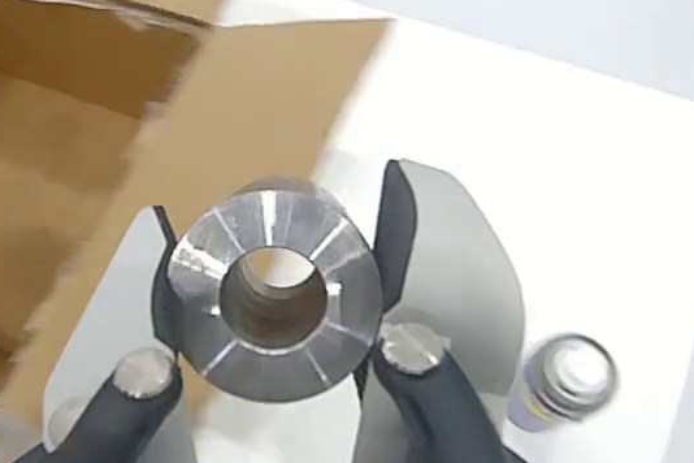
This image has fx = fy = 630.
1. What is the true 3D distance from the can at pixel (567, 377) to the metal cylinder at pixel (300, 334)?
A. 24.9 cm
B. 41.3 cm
A
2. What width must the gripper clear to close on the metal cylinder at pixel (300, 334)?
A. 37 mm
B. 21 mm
A
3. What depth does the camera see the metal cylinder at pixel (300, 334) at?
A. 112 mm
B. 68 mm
A
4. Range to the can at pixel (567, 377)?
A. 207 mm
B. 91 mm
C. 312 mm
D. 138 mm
C
